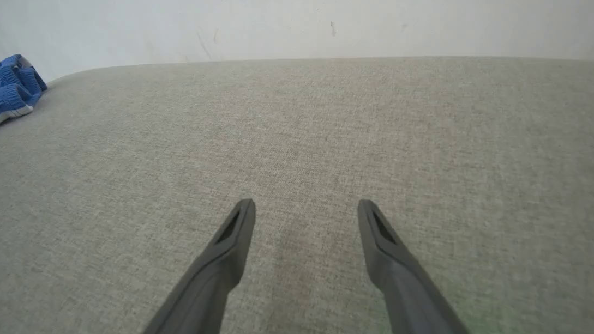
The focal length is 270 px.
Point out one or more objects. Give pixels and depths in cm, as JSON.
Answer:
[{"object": "white wall", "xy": [309, 15], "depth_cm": 42.1}]

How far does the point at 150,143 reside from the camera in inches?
7.64

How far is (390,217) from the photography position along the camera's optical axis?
0.376ft

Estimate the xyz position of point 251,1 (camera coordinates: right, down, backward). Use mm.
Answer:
(-74, -269, -443)

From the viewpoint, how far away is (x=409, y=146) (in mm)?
148

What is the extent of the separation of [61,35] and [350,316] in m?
0.917

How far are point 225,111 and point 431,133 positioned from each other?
0.149 m

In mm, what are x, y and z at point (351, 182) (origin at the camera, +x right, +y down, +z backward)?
(27, 8, -134)

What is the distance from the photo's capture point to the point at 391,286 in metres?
0.072

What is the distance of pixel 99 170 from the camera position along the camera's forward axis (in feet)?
0.592

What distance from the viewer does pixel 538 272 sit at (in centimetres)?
8.9

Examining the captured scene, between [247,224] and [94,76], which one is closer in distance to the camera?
[247,224]

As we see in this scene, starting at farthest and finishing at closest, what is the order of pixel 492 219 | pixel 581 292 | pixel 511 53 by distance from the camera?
pixel 511 53
pixel 492 219
pixel 581 292

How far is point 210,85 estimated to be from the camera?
10.63 inches

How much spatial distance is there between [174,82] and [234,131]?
15.7 cm

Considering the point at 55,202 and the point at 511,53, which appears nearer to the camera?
the point at 55,202

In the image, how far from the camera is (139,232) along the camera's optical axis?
0.438 ft

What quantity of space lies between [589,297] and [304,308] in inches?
3.77
